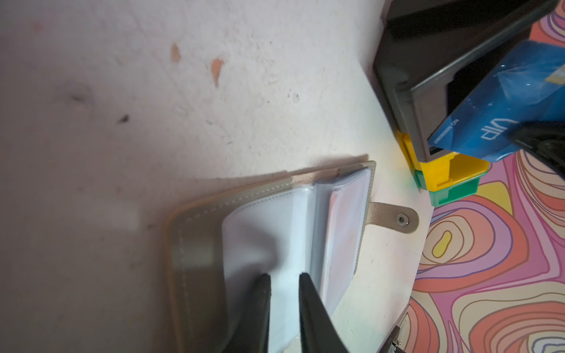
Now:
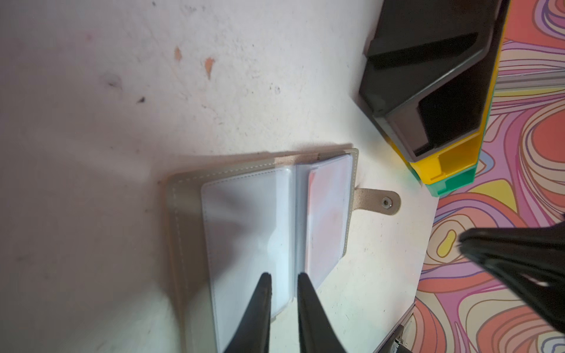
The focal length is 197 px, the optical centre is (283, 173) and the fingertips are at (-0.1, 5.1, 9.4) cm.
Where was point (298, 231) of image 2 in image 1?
[314, 259]
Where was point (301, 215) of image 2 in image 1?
[319, 241]
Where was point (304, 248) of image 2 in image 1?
[320, 278]
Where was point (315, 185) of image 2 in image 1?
[336, 208]
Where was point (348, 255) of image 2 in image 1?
[357, 272]
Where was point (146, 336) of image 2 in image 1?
out of view
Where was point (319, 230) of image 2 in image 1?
[336, 257]
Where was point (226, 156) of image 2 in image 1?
[236, 182]
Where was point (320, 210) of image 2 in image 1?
[339, 235]
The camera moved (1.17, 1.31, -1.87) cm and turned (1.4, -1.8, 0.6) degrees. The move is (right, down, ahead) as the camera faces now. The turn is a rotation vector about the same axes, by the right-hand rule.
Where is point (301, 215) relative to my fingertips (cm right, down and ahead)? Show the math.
In image 1: (319, 241)
Lens distortion: small
Corrected for the turn = (319, 241) rotated by (-1.4, 1.8, -0.6) degrees = (327, 246)
Disparity in y = 246 - 215 = 31 px
Pixels from centre = 246 - 173 = 73 px
Depth = (focal length * move down - pixels from centre * move ahead) / disparity = (197 * 1.31 - 73 * (-1.87)) / 31 = (258.07 - (-136.51)) / 31 = 394.58 / 31 = 12.7 cm
Right of the camera: about 1.1 cm
Down from the camera: about 2.5 cm
Offset = (right, down, depth) - fingertips = (1.1, 2.5, 12.7) - (-0.1, 5.1, 9.4) = (1.2, -2.6, 3.3) cm
If I closed now, would that point be between the fingertips? no
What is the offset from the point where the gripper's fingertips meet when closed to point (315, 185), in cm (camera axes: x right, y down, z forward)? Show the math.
In image 1: (336, 208)
Lens distortion: small
Corrected for the turn = (336, 208) rotated by (-1.4, 1.8, -0.6) degrees = (343, 213)
Disparity in x = 343 - 315 = 28 px
Pixels from centre = 343 - 283 = 60 px
Depth = (focal length * move right - pixels from centre * move ahead) / disparity = (197 * 1.17 - 60 * (-1.87)) / 28 = (230.49 - (-112.2)) / 28 = 342.69 / 28 = 12.2 cm
Right of the camera = (x - centre x) * depth / focal length = (315 - 283) * 12.2 / 197 = 2.0 cm
Down from the camera = (y - centre y) * depth / focal length = (185 - 173) * 12.2 / 197 = 0.7 cm
Offset = (right, down, depth) - fingertips = (2.0, 0.7, 12.2) - (-0.1, 5.1, 9.4) = (2.1, -4.4, 2.8) cm
If I closed now, would that point be between the fingertips? no
